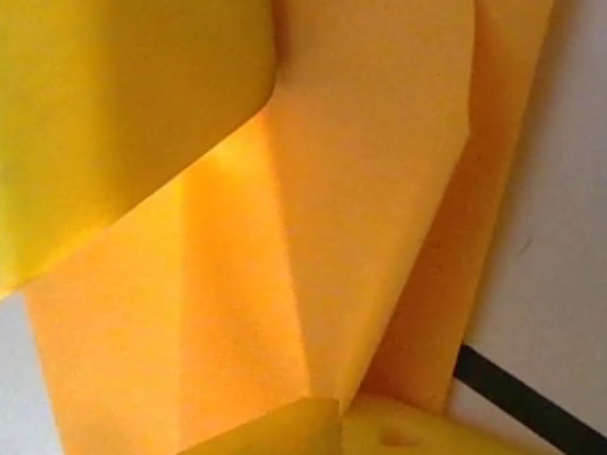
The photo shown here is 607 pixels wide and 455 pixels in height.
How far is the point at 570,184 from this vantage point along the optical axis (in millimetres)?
74

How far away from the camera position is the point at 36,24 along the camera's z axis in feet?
0.230

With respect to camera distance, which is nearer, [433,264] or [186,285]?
[433,264]

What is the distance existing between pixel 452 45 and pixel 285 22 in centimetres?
2.1

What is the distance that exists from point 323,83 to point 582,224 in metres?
0.031

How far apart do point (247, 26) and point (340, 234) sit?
0.025 m

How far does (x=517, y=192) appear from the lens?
78mm

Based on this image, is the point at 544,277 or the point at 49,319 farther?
the point at 49,319

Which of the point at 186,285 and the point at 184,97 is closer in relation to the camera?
the point at 184,97

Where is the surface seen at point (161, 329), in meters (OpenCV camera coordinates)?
(-0.020, 0.014, 0.120)

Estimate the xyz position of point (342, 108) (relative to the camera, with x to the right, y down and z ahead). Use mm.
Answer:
(4, -13, 88)

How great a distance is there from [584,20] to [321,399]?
4.7cm

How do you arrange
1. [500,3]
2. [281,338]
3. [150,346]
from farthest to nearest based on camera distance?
[150,346] → [281,338] → [500,3]

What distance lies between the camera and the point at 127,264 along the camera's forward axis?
122mm

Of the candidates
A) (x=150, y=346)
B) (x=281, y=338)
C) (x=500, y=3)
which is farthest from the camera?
(x=150, y=346)

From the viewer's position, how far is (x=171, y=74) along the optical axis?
0.270 feet

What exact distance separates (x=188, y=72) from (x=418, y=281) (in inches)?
1.25

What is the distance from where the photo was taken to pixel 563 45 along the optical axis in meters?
0.072

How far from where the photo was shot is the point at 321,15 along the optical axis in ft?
0.285

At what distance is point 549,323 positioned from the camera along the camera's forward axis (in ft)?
0.257

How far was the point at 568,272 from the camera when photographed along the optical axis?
76 mm

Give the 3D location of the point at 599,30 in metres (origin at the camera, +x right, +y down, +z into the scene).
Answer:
(0.025, -0.017, 0.069)

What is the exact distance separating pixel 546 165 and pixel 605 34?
1.3 centimetres
